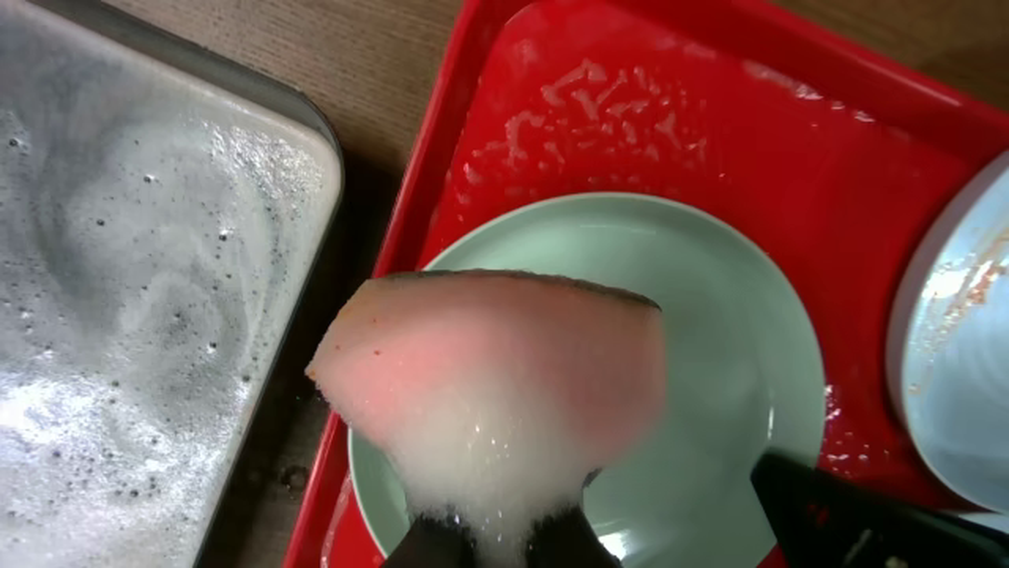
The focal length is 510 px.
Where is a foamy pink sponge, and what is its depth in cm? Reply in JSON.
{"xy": [497, 371], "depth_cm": 7.6}
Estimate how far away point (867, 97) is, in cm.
19.6
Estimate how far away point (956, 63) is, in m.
0.20
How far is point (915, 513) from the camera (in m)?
0.16
